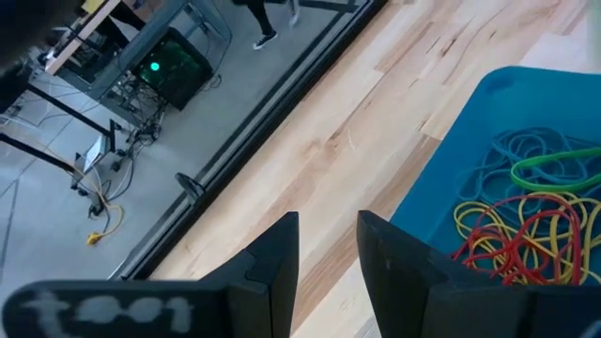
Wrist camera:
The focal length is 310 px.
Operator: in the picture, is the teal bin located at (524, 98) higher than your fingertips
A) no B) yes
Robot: B) yes
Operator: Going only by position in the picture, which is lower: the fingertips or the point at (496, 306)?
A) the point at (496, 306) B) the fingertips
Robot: A) the point at (496, 306)
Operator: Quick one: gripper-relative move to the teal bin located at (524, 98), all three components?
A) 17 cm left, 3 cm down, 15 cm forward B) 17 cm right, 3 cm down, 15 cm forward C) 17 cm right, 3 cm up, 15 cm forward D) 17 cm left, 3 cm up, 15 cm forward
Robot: C) 17 cm right, 3 cm up, 15 cm forward
